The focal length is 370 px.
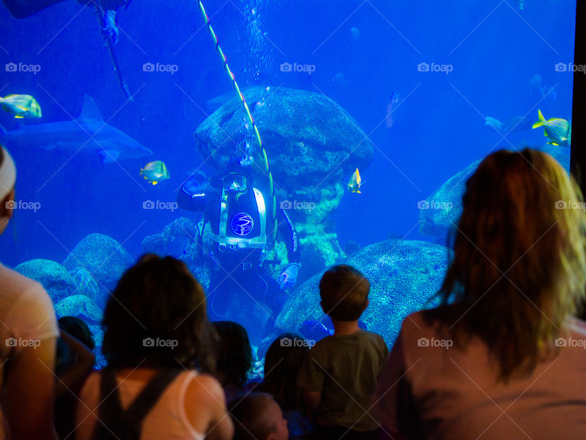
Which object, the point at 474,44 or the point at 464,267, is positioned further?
the point at 474,44

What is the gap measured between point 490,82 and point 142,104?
70.7 m

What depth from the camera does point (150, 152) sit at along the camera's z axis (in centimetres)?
1324

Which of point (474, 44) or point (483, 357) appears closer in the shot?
point (483, 357)

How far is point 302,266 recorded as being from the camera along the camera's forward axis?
1119 cm

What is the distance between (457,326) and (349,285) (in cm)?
117

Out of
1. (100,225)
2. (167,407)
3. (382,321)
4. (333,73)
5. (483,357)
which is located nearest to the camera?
(483,357)

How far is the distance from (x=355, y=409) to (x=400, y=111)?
72.9 meters

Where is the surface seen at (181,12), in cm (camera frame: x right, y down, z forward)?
(-1692, -3132, 5540)

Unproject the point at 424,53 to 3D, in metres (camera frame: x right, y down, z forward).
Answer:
(24.95, -31.59, 71.13)

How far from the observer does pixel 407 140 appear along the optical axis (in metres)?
78.2

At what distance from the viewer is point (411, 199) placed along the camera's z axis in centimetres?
7969

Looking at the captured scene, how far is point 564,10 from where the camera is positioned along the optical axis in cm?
5898

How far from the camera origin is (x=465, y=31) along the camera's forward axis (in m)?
67.8

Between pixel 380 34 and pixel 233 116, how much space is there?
66.1 m

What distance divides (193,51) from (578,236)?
63072 mm

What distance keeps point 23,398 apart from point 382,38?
77.4m

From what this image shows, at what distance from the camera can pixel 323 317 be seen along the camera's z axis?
797cm

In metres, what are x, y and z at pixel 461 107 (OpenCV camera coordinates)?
(36.13, -24.13, 80.46)

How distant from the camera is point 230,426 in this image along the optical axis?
133 cm

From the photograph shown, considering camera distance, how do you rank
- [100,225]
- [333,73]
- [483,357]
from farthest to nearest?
[333,73] → [100,225] → [483,357]

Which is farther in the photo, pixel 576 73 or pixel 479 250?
pixel 576 73

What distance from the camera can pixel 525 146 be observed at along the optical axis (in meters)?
1.12
